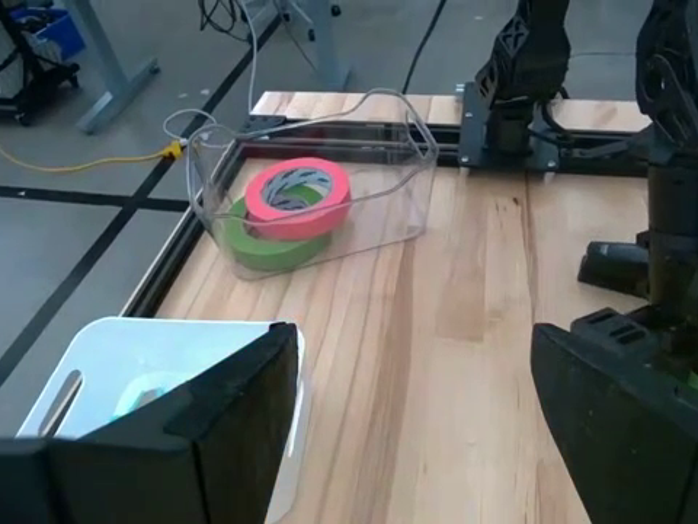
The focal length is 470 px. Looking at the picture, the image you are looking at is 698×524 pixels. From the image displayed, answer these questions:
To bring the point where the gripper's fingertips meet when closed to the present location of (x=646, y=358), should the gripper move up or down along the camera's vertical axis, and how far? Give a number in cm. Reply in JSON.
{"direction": "down", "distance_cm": 4.6}

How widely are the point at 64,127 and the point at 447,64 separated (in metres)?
2.069

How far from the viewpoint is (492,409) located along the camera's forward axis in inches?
15.67

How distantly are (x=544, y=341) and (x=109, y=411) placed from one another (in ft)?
1.389

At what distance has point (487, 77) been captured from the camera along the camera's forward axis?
54.9 centimetres

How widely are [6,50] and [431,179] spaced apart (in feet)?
9.040

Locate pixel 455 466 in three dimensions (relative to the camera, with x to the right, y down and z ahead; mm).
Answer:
(86, 164, 370)

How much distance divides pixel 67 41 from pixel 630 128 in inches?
132.02

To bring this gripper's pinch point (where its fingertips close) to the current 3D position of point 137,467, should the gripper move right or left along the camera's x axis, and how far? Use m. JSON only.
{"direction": "left", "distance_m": 0.037}

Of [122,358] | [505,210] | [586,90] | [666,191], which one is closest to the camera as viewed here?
[666,191]

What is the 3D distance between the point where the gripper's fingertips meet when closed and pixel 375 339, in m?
0.356

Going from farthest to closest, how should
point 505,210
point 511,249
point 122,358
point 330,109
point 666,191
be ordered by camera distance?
point 330,109 > point 505,210 > point 511,249 > point 122,358 > point 666,191

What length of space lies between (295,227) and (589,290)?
12.34 inches

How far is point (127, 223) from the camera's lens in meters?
1.952

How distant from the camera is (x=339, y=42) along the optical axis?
2.899 m

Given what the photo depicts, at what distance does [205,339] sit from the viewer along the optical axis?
0.403m

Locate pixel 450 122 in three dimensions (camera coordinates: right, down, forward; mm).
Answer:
(147, -201, 674)

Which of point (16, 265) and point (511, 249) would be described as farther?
point (16, 265)

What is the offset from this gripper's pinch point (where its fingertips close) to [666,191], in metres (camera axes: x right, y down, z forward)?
(0.198, -0.068, 0.195)

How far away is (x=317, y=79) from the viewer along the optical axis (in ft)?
8.584

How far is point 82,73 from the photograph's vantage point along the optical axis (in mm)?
2937

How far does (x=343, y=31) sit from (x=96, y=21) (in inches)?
54.74

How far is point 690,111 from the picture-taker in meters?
0.269

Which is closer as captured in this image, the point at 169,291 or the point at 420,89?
the point at 169,291

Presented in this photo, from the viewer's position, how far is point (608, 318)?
0.345 metres

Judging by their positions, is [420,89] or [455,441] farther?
[420,89]

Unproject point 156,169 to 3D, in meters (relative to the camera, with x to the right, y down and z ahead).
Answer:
(-0.872, -0.420, 2.190)
